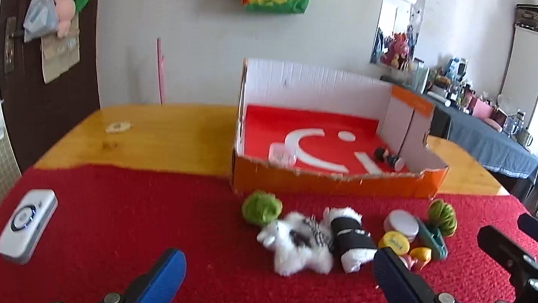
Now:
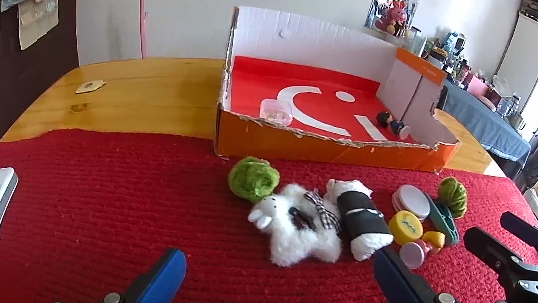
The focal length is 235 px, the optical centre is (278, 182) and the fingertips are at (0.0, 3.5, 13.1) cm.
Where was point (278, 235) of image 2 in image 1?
[280, 250]
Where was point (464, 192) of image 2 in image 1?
[451, 211]
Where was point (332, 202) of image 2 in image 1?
[326, 226]
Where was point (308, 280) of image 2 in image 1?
[304, 287]
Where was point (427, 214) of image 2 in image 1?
[416, 233]
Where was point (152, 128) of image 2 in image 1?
[177, 168]
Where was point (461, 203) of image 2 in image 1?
[449, 222]
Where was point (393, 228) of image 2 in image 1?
[382, 245]
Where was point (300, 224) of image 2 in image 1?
[298, 243]
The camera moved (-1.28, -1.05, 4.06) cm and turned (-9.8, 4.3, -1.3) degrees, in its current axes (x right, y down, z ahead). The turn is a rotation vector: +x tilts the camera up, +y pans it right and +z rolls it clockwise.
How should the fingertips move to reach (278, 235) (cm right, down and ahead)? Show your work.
Same point in image 1: (280, 250)
Lens distortion: small
Without the rotation = (280, 250) rotated by (9.8, -4.3, 1.3) degrees = (261, 208)
Parallax in y = 208 - 235 = -27 px
Pixels from centre = 208 - 182 = 26 px
Depth = (focal length * move down - pixels from centre * move ahead) / parallax = (235 * (-1.05) - 26 * 4.06) / (-27) = (-246.75 - 105.56) / (-27) = -352.31 / (-27) = 13.0 cm
Right of the camera = (x - centre x) * depth / focal length = (278 - 278) * 13.0 / 235 = 0.0 cm
Down from the camera = (y - centre y) * depth / focal length = (235 - 182) * 13.0 / 235 = 2.9 cm
From the fingertips = (right, down, depth) - fingertips = (0.0, 2.9, 13.0) - (0.0, 3.5, 13.1) = (0.0, -0.6, -0.1) cm
Between the fingers? yes
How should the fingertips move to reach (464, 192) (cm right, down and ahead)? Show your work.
Same point in image 1: (451, 211)
Lens distortion: too large to triangulate
Estimated depth: about 18.3 cm
Right of the camera: about 18.7 cm
Down from the camera: about 0.9 cm
From the fingertips = (right, down, depth) - fingertips = (18.7, 0.9, 18.3) - (0.0, 3.5, 13.1) = (18.7, -2.6, 5.2) cm
Between the fingers? no
